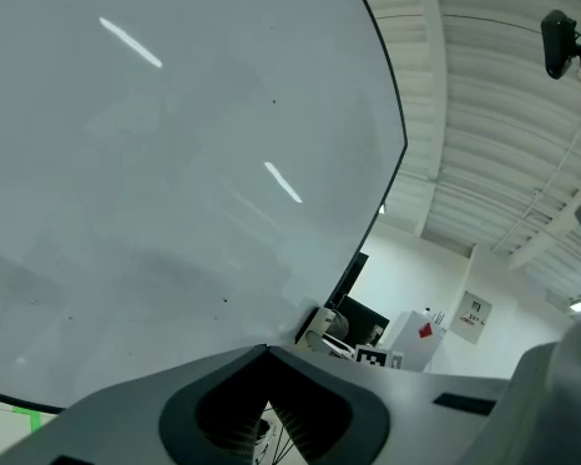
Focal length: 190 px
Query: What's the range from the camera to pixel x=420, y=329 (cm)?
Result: 192.4 centimeters
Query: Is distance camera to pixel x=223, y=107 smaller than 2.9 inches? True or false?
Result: false
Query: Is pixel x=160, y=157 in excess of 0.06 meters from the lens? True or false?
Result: true
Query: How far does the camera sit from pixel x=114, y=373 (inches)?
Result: 5.3 inches
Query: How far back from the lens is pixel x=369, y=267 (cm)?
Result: 290.9 centimeters
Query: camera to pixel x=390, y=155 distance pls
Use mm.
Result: 492 millimeters
